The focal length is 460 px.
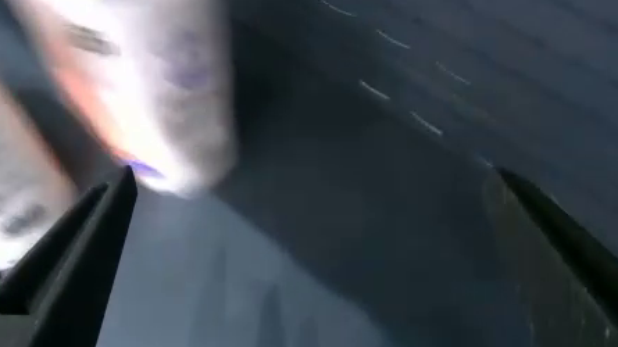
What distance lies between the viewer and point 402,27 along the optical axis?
1.080ft

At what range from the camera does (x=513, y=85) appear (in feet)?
1.004

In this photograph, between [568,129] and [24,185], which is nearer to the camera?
[24,185]

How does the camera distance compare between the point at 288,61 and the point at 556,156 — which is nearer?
the point at 556,156

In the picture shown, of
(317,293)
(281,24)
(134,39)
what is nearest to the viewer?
(134,39)

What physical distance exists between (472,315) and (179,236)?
0.642 ft

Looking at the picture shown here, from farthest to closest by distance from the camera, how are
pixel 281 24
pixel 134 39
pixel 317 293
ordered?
pixel 281 24 > pixel 317 293 > pixel 134 39

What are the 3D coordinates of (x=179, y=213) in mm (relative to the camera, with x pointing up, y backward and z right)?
(-27, -309, -89)

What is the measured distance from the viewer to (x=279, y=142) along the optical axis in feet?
1.174

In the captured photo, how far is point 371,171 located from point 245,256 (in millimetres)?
118

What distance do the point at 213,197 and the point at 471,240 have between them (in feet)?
0.602

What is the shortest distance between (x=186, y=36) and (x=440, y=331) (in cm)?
22.6

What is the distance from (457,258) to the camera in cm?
32.0

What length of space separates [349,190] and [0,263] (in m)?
0.234

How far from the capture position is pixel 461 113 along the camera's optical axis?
0.342 m

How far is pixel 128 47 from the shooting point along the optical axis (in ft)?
0.687

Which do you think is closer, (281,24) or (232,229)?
(232,229)

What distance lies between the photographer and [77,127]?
0.355 metres

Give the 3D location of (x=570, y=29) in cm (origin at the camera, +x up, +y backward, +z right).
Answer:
(7.7, -26.5, 14.0)

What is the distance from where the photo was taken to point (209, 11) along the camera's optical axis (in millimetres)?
225

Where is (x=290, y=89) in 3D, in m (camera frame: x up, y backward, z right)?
(0.070, -0.392, -0.017)

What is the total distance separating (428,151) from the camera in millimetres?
371

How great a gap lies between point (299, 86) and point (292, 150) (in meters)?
0.069
